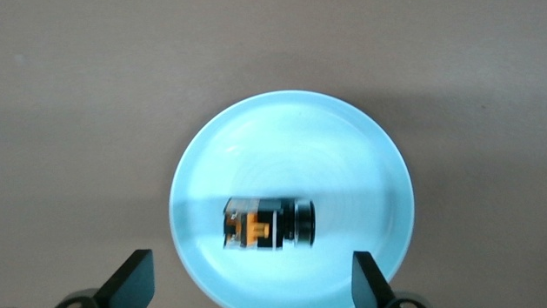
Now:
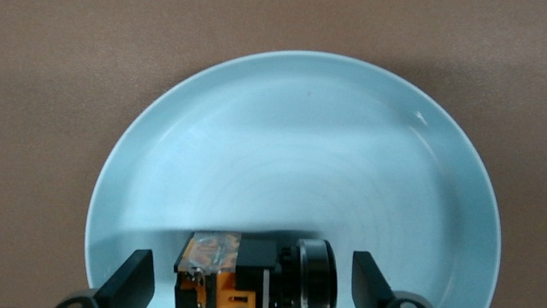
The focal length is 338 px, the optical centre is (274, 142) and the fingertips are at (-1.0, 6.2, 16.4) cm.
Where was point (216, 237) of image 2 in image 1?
[245, 199]
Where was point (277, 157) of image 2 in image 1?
[281, 152]
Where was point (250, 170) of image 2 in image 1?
[265, 160]
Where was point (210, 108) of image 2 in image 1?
[241, 123]
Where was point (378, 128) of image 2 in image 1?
[342, 134]
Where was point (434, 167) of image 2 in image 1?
[377, 157]
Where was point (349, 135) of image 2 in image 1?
[325, 138]
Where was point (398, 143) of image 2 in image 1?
[355, 144]
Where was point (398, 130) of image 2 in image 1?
[354, 135]
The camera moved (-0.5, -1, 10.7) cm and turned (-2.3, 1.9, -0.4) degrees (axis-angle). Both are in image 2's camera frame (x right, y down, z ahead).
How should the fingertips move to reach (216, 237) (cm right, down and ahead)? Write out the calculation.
Same point in image 1: (245, 199)
Lens distortion: small
With the camera's turn undone = (245, 199) rotated by (2.3, -1.9, 0.4) degrees = (234, 185)
Disparity in y = 185 − 237 = -52 px
Pixels from centre = 185 − 142 = 43 px
Depth = (focal length × move down − pixels from centre × move ahead) / disparity = (338 × (-1) − 43 × 10.7) / (-52) = (-338 − 460.1) / (-52) = -798.1 / (-52) = 15.3 cm
Right of the camera = (x − centre x) × depth / focal length = (216 − 274) × 15.3 / 338 = -2.6 cm
Down from the camera = (y − centre y) × depth / focal length = (237 − 142) × 15.3 / 338 = 4.3 cm
Offset = (right, down, depth) − fingertips = (-2.6, 4.3, 15.3) − (-1.0, 6.2, 16.4) = (-1.6, -1.9, -1.1) cm
Between the fingers? no
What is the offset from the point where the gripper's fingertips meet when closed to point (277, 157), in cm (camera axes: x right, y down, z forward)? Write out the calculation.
Same point in image 1: (281, 152)
Lens distortion: small, but the parallax is too slight for a reliable depth
Estimated depth ≈ 15.5 cm
Right of the camera = (x − centre x) × depth / focal length = (277 − 274) × 15.5 / 338 = 0.1 cm
Down from the camera = (y − centre y) × depth / focal length = (157 − 142) × 15.5 / 338 = 0.7 cm
Offset = (right, down, depth) − fingertips = (0.1, 0.7, 15.5) − (-1.0, 6.2, 16.4) = (1.1, -5.5, -0.9) cm
Between the fingers? no
